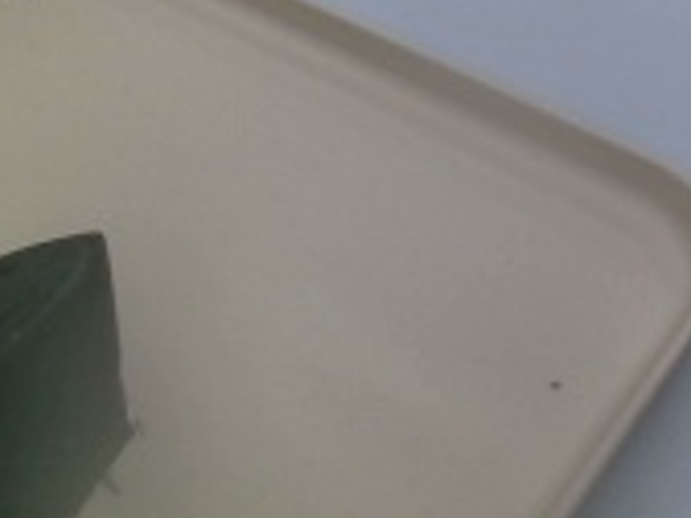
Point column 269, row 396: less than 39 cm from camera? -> yes
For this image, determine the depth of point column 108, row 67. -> 27 cm
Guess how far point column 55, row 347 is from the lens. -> 8 cm
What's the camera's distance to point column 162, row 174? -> 24 cm
